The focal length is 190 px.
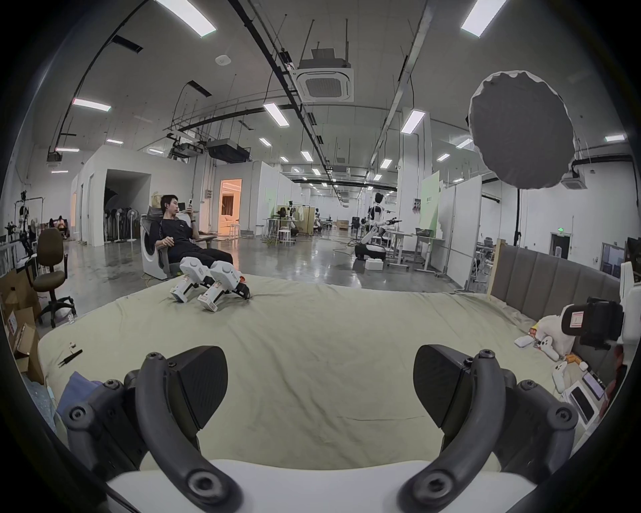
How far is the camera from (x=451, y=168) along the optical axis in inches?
224.92

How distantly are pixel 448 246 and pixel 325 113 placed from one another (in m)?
5.855

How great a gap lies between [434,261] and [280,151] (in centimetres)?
705.7

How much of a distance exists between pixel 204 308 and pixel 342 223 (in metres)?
6.582

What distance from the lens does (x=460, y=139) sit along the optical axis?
15.884 ft

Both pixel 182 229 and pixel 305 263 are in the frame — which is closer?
pixel 182 229

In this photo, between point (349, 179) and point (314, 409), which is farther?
point (349, 179)

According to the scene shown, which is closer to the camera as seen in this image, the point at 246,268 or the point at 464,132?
the point at 246,268

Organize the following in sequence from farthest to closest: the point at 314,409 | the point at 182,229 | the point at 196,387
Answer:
the point at 182,229 → the point at 314,409 → the point at 196,387

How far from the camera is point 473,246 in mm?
2169

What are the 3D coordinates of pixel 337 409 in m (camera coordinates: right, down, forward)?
(0.033, 0.304, 0.297)

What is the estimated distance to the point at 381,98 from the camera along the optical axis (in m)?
4.158

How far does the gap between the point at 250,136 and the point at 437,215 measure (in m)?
6.982

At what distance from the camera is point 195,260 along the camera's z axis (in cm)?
72.7

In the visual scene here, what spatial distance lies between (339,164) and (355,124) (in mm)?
2090

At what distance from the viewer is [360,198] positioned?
23.015 ft

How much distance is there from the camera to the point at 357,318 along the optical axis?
69.8 cm

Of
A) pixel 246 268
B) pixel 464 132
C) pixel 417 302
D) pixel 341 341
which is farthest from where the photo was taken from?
pixel 464 132

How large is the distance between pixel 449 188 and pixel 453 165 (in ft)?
13.975

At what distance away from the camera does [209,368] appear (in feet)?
0.257

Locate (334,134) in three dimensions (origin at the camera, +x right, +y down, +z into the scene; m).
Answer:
(0.511, -4.797, 6.410)

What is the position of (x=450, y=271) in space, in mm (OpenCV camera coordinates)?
(2357, 256, 2935)

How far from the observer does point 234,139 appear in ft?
19.258
